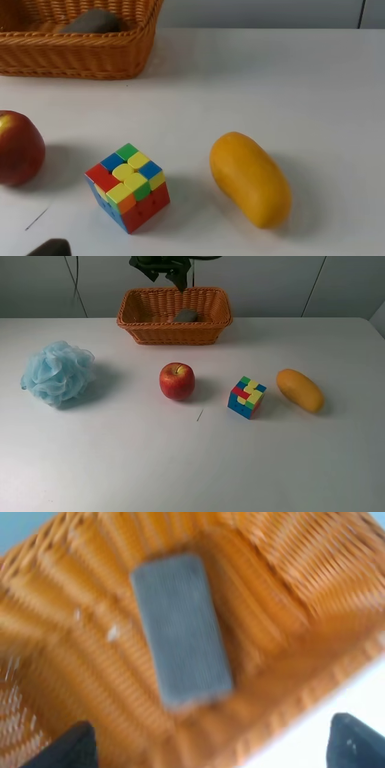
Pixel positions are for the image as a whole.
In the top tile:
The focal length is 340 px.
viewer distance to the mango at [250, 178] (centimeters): 34.5
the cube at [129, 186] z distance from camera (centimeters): 32.9
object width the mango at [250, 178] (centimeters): 6.1
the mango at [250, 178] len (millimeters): 113
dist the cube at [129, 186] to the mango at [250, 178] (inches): 4.7
